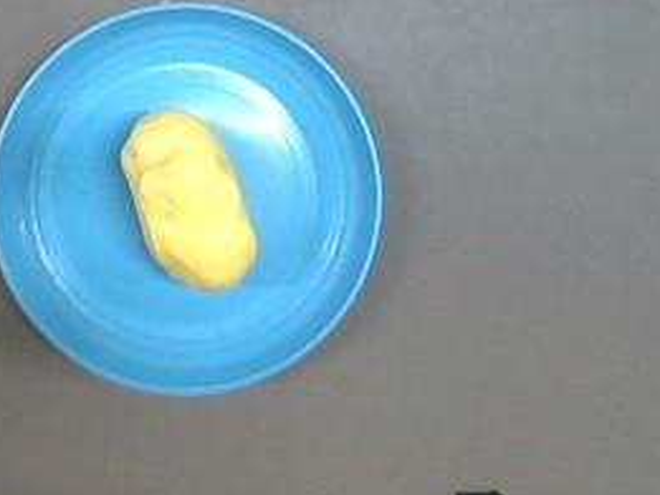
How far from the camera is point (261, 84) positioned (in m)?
0.498

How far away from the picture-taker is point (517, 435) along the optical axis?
1.805 feet

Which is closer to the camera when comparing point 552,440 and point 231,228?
point 231,228

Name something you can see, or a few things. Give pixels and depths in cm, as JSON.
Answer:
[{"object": "smooth blue plate", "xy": [289, 281], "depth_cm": 51.5}, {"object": "lumpy yellow potato", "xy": [188, 195], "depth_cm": 45.2}]

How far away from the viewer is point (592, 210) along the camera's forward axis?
536 mm

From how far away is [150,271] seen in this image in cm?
50.4

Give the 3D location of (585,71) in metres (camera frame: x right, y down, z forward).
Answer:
(0.134, -0.093, 0.524)

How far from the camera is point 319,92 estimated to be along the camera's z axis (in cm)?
49.7

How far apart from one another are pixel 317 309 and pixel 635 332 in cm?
17.5

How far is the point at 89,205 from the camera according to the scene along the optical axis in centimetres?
49.8

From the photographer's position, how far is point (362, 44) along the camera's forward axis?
0.507 m

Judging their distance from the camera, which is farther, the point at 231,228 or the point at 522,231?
the point at 522,231

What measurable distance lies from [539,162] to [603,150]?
3.4cm

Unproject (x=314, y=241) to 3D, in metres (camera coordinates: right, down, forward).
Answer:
(-0.009, -0.004, 0.513)

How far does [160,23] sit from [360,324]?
0.190 meters

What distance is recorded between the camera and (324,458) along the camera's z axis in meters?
0.539

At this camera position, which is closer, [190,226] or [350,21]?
[190,226]

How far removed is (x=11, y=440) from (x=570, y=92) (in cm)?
34.9
